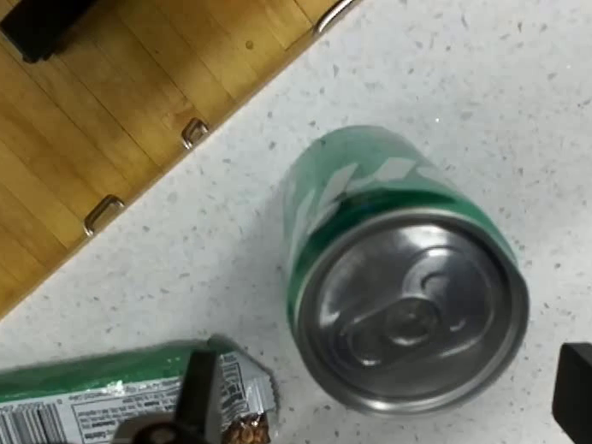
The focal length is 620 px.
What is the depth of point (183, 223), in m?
0.243
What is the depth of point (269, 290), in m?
0.254
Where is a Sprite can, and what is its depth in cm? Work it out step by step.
Pixel: (407, 289)
Edge pixels: (303, 361), (466, 198)
Size in pixels = sqrt((466 - 303)^2 + (361 - 198)^2) = 231 px
Actual size ≈ 5.3 cm
Distance = focal length * actual size / size in pixels = 620 * 5.3 / 231 = 14.2 cm
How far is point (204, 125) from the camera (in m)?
1.065
